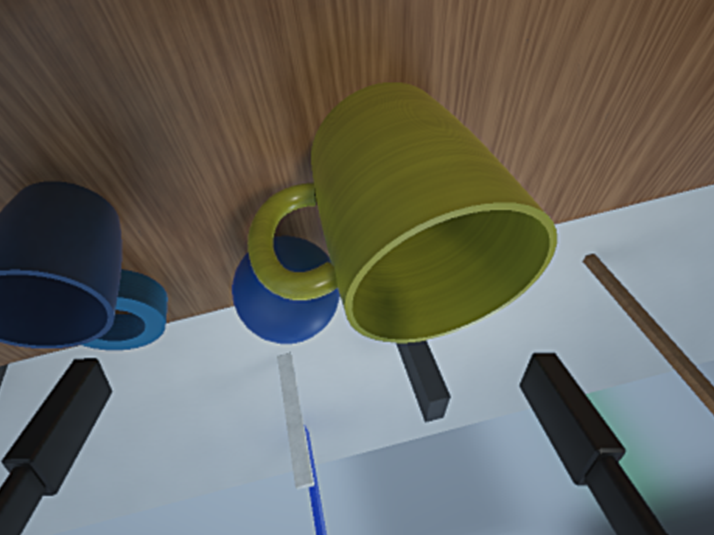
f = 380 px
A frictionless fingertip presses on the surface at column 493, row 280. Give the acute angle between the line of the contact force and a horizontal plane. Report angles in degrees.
0 degrees
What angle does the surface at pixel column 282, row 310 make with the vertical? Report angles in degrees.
55 degrees
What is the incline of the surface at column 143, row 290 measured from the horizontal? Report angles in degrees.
90 degrees
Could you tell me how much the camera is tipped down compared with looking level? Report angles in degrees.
38 degrees
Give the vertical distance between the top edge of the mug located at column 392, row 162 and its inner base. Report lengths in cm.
7.6cm
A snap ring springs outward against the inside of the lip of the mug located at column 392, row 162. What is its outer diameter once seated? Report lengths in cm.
6.8cm
